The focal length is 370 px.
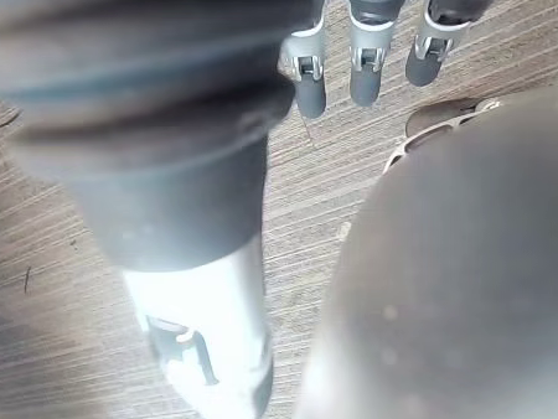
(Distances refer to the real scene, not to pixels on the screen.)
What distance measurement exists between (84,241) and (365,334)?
98.4 cm

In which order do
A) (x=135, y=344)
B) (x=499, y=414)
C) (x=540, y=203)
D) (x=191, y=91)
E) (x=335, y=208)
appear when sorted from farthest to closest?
(x=135, y=344) → (x=335, y=208) → (x=540, y=203) → (x=499, y=414) → (x=191, y=91)

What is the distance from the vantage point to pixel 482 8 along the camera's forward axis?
0.098 metres

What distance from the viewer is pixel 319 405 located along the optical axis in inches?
5.46

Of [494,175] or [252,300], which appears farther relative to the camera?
[494,175]

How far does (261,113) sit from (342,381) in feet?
0.344

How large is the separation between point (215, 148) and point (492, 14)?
0.618 metres

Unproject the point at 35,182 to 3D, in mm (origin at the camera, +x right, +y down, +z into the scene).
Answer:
(-606, -68, 993)

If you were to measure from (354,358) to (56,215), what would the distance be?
3.409ft

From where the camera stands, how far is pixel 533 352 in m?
0.086

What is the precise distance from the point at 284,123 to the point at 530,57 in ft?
1.303

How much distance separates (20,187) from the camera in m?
1.023

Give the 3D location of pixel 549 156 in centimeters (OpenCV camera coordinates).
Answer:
(9.1, -1.8, 11.8)

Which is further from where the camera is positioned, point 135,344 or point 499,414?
point 135,344

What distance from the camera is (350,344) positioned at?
0.440 ft

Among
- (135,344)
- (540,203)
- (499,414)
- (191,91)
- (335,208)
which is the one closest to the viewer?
(191,91)

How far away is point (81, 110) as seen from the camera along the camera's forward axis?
0.054 m

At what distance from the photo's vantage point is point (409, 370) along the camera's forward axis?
115 mm

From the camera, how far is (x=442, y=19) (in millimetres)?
126

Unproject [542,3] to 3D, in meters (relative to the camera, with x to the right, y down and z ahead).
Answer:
(0.370, -0.290, 0.489)

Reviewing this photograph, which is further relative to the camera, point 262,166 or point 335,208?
point 335,208

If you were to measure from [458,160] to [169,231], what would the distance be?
0.111 metres

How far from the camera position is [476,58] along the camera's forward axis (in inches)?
21.14
